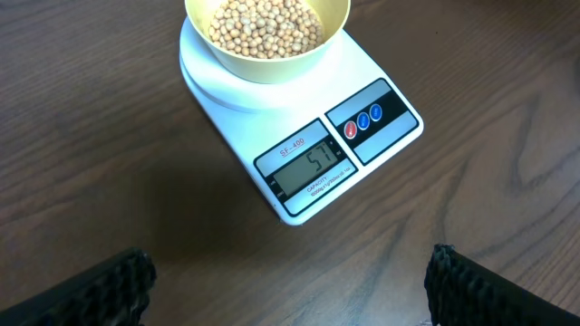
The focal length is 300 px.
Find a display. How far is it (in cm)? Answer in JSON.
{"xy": [317, 159], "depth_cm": 23.9}
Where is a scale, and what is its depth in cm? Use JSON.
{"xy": [313, 129], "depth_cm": 24.5}
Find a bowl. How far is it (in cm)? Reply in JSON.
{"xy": [258, 71], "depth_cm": 20.6}
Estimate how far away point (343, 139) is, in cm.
24.6
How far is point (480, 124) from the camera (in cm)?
27.8
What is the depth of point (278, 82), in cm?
22.9
